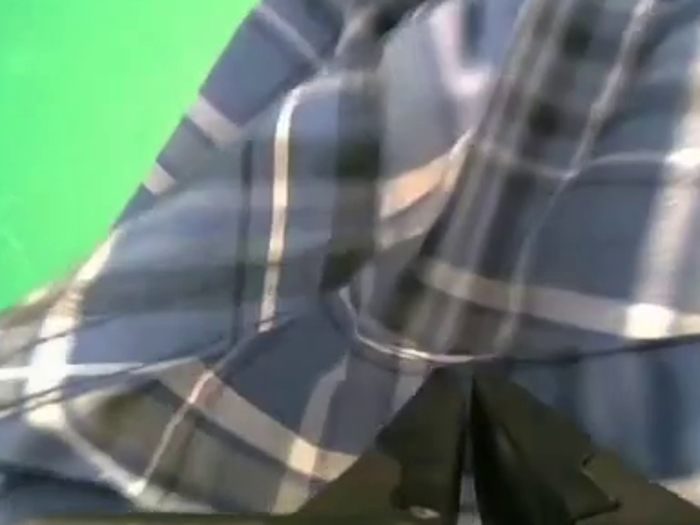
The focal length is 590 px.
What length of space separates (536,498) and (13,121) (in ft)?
0.49

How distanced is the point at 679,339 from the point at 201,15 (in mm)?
134

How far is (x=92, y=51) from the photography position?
5.99 inches

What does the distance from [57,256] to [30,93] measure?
4.0 centimetres

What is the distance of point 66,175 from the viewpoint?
5.94 inches

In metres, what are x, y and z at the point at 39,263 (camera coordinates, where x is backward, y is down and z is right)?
(-0.150, 0.000, -0.076)

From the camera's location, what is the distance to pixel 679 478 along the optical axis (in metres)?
0.11

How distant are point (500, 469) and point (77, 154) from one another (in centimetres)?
12.7

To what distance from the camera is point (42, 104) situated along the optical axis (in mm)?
152

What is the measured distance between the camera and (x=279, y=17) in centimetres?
14.7

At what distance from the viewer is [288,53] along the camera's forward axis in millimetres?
145

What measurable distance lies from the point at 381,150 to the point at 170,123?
0.06 metres

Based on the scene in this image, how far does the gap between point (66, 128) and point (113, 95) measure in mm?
14

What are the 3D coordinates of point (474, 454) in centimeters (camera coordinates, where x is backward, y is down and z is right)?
(-9.1, 3.1, 2.0)

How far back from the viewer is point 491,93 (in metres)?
0.13

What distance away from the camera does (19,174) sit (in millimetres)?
151

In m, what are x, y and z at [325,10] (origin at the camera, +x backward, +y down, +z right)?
(-0.146, -0.061, -0.006)

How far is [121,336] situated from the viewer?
13.1 centimetres
